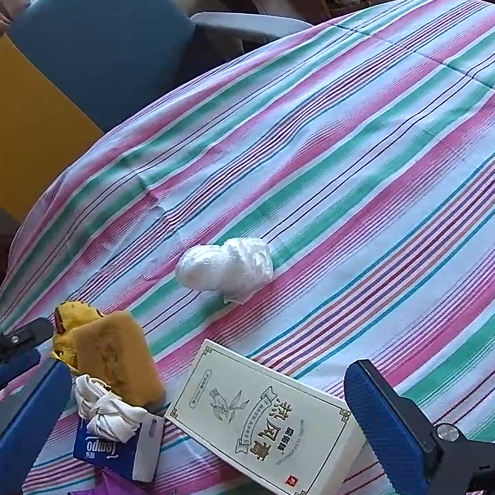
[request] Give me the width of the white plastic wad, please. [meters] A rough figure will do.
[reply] 0.04
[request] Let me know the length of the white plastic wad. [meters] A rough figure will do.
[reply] 0.07
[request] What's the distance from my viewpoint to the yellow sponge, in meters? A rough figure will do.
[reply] 0.22
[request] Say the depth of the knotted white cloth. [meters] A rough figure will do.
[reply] 0.19
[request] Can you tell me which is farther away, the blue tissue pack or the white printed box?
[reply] blue tissue pack
